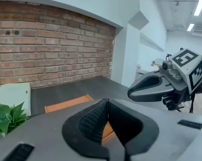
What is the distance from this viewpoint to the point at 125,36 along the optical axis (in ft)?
2.857

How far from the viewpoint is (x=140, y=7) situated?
0.597 metres

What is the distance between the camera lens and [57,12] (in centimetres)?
46.1

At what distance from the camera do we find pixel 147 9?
71.7 centimetres

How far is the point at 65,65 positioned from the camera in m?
0.714

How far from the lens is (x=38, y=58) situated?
53.6cm

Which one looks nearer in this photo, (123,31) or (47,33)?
(47,33)

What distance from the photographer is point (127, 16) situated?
73.5cm

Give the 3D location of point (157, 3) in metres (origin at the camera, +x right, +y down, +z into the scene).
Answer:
(2.005, -2.624, 1.468)

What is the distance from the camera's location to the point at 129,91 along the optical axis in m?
0.186

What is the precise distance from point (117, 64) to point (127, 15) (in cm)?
69.0

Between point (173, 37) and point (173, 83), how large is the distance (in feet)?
17.514

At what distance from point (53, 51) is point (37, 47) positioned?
0.454ft

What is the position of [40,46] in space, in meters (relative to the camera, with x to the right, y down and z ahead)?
(-0.493, -0.242, 0.513)

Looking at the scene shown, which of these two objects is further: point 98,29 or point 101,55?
point 101,55

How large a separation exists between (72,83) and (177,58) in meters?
0.820

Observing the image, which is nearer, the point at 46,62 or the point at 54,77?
the point at 46,62
